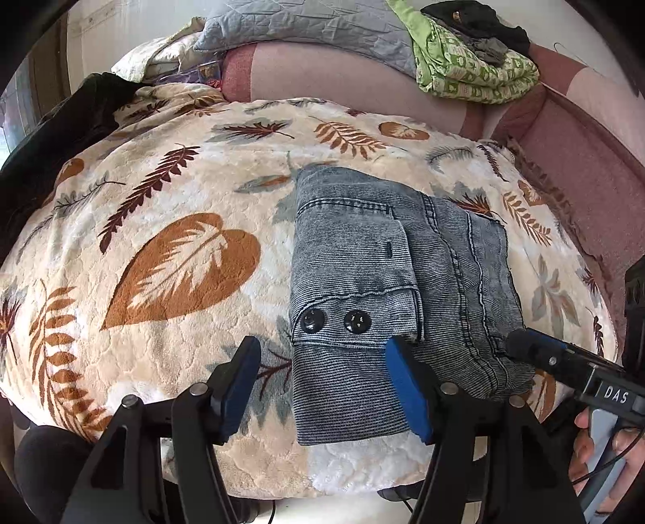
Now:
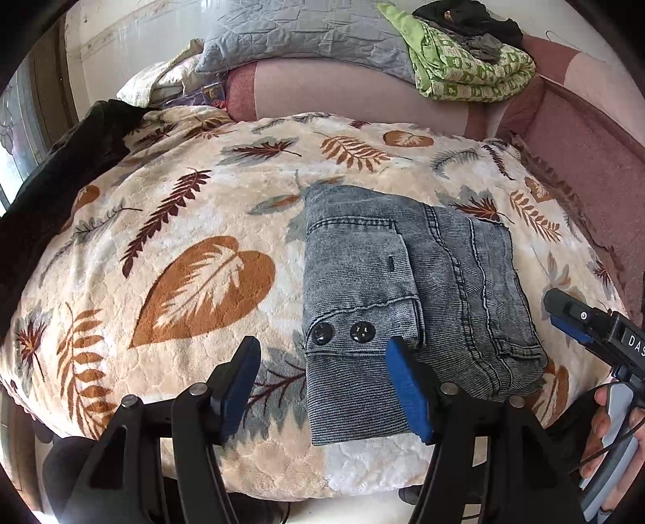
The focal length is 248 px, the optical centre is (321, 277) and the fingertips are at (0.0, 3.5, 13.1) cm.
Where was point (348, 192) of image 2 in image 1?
[343, 174]
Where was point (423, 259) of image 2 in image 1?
[422, 248]
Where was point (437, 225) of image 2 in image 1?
[435, 215]
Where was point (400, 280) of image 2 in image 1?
[399, 268]
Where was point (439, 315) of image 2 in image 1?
[438, 308]
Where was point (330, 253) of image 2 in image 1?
[323, 234]
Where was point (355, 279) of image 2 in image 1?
[350, 264]
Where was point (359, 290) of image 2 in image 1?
[354, 275]
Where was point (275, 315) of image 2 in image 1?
[258, 298]
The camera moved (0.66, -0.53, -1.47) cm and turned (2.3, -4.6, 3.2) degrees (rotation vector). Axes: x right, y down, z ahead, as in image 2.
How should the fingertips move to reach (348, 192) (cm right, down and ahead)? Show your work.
In image 1: (343, 174)
Lens distortion: small
With the camera's turn undone = (343, 174) rotated by (-2.3, 4.6, -3.2) degrees = (357, 183)
Parallax in x = 357 - 348 = 9 px, too small to triangulate
Depth by eye ≈ 22.5 cm
Right of the camera ≈ 2.5 cm
Down from the camera ≈ -8.0 cm
Offset = (right, down, depth) - fingertips = (2.5, -8.0, 22.5) - (0.0, 3.5, 13.1) = (2.5, -11.5, 9.4) cm
Between the fingers? no
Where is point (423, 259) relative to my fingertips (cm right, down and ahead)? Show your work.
In image 1: (422, 248)
Lens distortion: small
With the camera's turn undone = (422, 248) rotated by (-2.3, 4.6, -3.2) degrees = (444, 251)
Parallax in x = 444 - 423 = 21 px
Pixels from centre = 444 - 321 = 123 px
Depth = (focal length · move right - pixels from centre · move ahead) / parallax = (248 · 0.66 - 123 · (-1.47)) / 21 = (163.68 - (-180.81)) / 21 = 344.49 / 21 = 16.4 cm
Right of the camera ≈ 7.2 cm
Down from the camera ≈ -1.2 cm
Offset = (right, down, depth) - fingertips = (7.2, -1.2, 16.4) - (0.0, 3.5, 13.1) = (7.2, -4.7, 3.3) cm
Between the fingers? no
